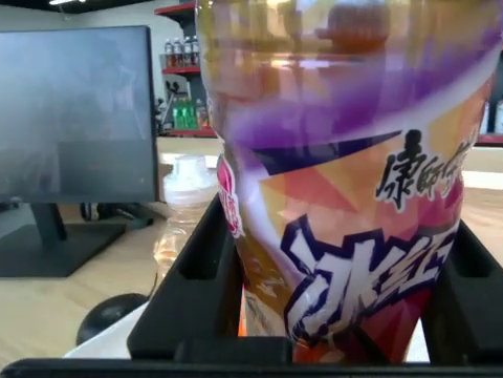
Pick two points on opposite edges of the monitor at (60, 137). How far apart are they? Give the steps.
True size ≈ 38.4 cm
Edge pixels: (59, 30), (62, 275)
Apparent size = √((62 - 59)² + (275 - 30)²) = 245 px
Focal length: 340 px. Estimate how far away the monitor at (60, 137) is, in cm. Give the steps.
Depth = focal length × true size / apparent size = 340 × 38.4 / 245 = 53.3 cm
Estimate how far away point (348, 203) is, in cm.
6.3
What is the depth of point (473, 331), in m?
0.066
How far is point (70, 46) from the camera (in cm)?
53.0
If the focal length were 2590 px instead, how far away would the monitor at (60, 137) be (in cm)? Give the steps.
Depth = focal length × true size / apparent size = 2590 × 38.4 / 245 = 405.9 cm
